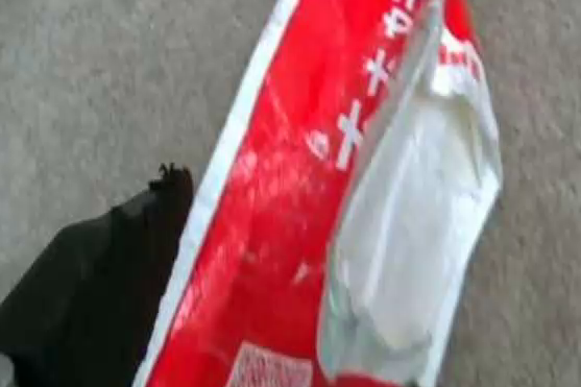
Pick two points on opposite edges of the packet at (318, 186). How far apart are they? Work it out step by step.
Physical size ≈ 9.9 cm
Edges: (214, 150), (478, 241)
Size in pixels = √((478 - 214)² + (241 - 150)²) = 279 px
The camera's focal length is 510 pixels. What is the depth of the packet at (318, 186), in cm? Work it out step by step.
Depth = focal length · physical size / size in pixels = 510 · 9.9 / 279 = 18.1 cm
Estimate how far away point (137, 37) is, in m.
0.20
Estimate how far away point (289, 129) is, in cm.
18.3
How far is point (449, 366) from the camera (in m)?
0.19
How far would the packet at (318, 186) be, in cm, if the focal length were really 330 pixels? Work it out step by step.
Depth = focal length · physical size / size in pixels = 330 · 9.9 / 279 = 11.7 cm
